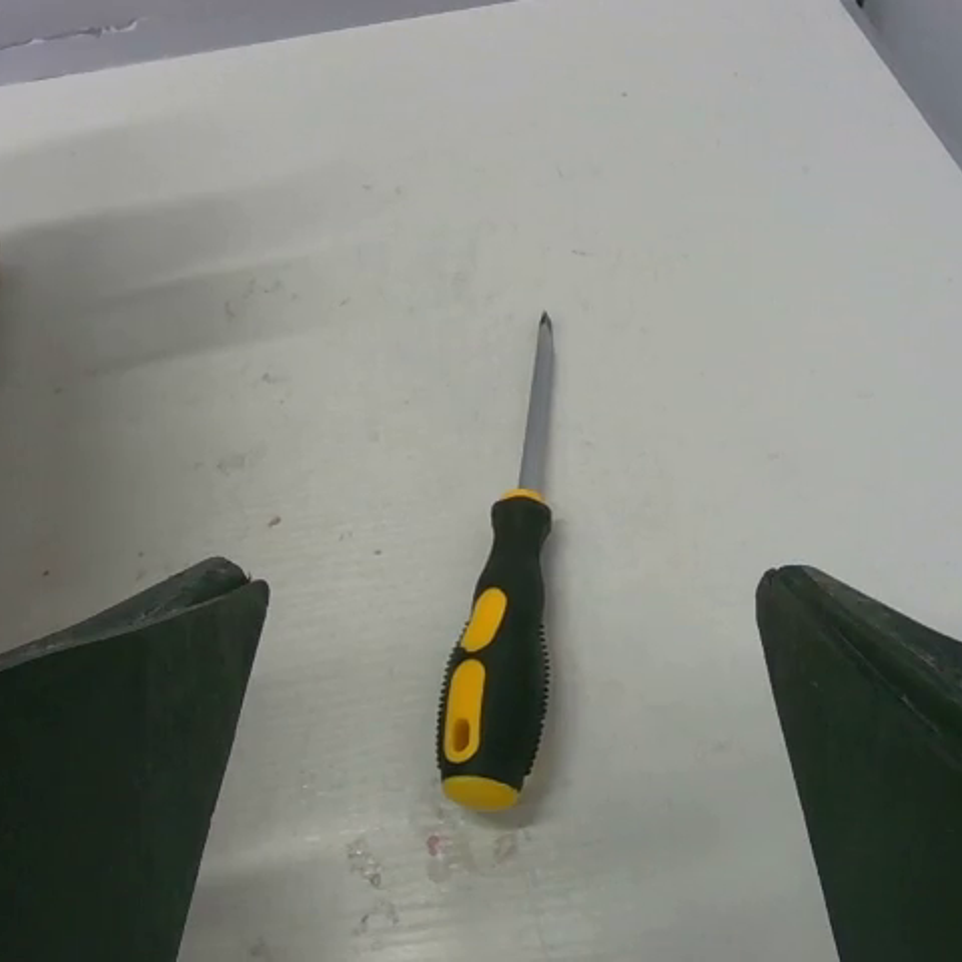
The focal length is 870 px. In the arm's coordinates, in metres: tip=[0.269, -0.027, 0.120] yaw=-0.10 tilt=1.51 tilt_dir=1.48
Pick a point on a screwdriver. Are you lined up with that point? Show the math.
Screwdriver: pixel (496, 666)
Going straight down, the gripper lands at: (556, 796)
Gap right in the picture ≈ -0.015 m
Gap up in the picture ≈ 0.027 m
Picture right, in the arm's axes = (cos(yaw), sin(yaw)) = (cos(-0.10), sin(-0.10)) = (0.995, -0.100)
Picture up, in the arm's axes = (-sin(yaw), cos(yaw)) = (0.100, 0.995)
Move = gap right · picture right + gap up · picture up = -0.015 · (0.995, -0.100) + 0.027 · (0.100, 0.995) = (-0.012, 0.028) m
Goal = tip + move = (0.269, -0.027) + (-0.012, 0.028) = (0.257, 0.001) m
Distance to move = √((-0.012)² + 0.028²) = 0.030 m
Lined up (within 0.02 m)? 0.030 ≥ 0.02, so no
